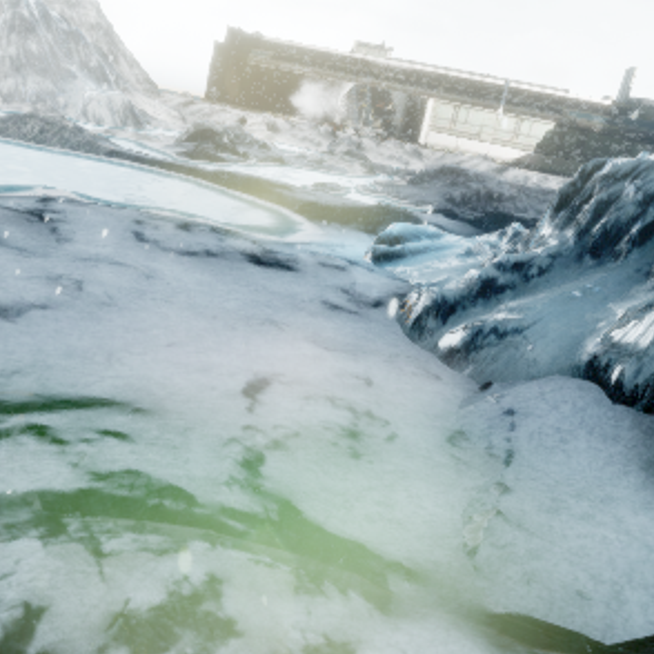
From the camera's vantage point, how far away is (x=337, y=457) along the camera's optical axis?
681 cm

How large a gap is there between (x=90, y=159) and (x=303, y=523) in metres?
19.2

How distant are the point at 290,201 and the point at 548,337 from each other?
1234 centimetres

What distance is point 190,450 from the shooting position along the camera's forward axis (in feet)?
20.0

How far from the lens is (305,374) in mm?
8638

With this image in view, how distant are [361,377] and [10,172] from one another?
14.1 m

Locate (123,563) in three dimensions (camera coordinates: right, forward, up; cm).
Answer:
(-121, 424, -138)

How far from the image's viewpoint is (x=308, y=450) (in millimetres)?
6743

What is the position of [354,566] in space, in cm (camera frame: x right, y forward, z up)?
(17, 511, -164)

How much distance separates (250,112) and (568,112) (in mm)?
18735

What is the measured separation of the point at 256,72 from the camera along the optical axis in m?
43.3

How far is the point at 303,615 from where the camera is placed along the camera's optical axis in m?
4.37

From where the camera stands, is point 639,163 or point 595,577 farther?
point 639,163

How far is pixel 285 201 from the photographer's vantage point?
67.4 ft

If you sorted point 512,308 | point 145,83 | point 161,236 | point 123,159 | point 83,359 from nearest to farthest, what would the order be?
point 83,359, point 512,308, point 161,236, point 123,159, point 145,83

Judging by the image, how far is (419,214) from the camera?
20.2 metres

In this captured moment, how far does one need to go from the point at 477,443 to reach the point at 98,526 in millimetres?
4509

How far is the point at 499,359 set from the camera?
980 centimetres

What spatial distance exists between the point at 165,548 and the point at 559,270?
26.2ft

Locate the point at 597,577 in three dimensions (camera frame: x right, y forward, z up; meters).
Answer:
(1.93, 5.45, -1.78)

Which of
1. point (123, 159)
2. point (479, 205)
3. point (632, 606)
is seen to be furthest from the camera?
point (479, 205)

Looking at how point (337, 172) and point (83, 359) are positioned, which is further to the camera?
point (337, 172)

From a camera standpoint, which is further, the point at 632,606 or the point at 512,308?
the point at 512,308
